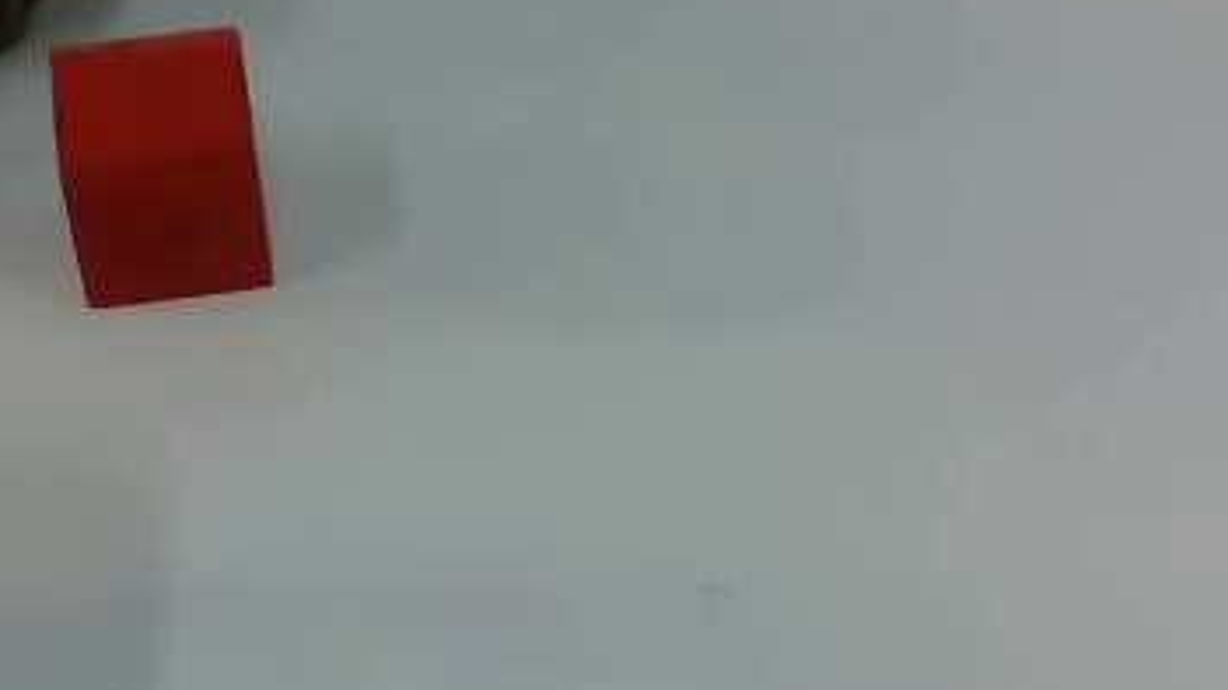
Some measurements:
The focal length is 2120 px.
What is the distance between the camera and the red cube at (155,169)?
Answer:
around 52.4 cm
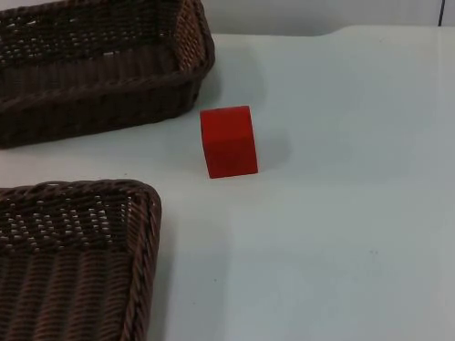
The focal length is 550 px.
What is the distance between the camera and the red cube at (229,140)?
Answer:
around 52.3 cm
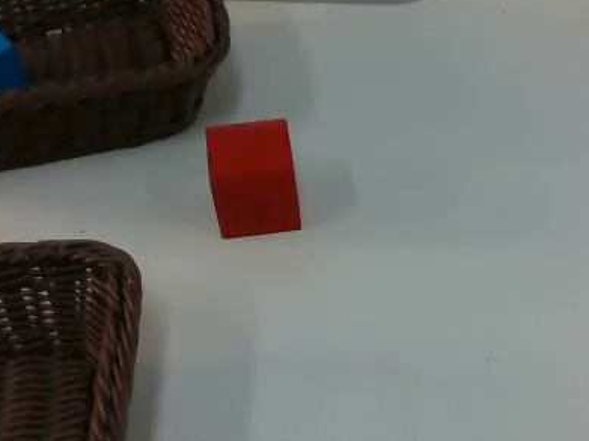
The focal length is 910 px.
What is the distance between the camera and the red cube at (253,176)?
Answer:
around 52.5 cm
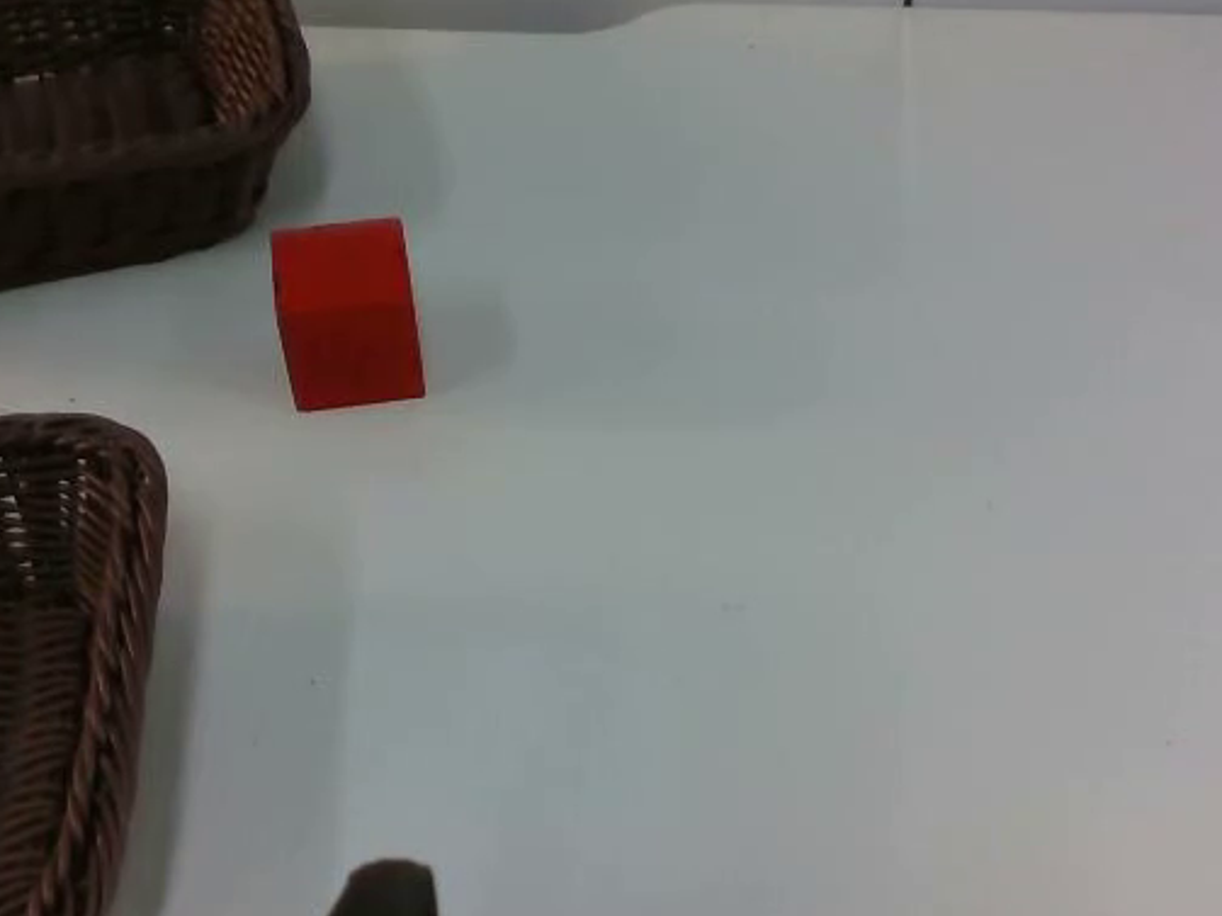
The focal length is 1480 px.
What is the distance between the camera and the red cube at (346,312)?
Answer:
around 52.4 cm
